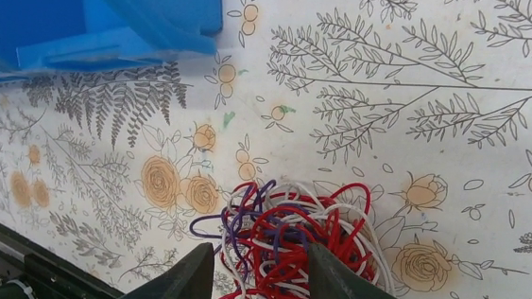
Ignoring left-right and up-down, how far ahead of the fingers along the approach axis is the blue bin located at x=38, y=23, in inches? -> 6.8 in
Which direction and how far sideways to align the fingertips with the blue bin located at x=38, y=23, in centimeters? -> left by 15.2 cm
